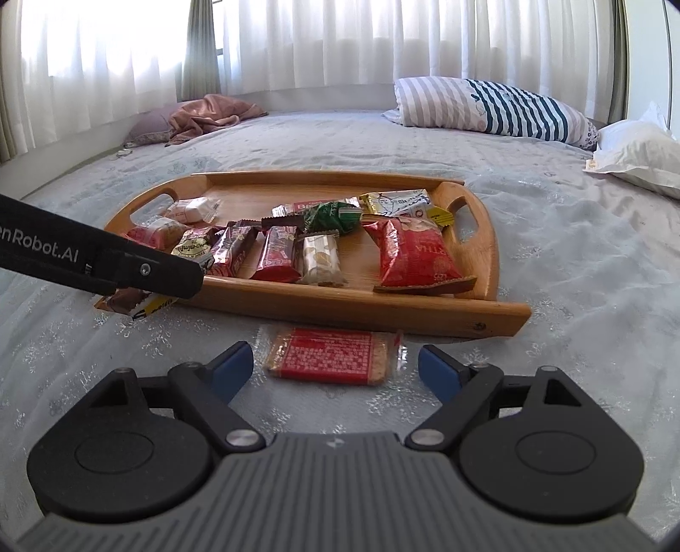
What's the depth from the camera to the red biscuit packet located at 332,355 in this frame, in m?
0.161 m
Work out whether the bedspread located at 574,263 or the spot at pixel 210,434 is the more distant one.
the bedspread located at 574,263
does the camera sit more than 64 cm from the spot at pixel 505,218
no
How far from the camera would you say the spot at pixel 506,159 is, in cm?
63.4 cm
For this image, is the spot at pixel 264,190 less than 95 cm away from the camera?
yes
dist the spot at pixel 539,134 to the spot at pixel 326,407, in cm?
127.2 cm
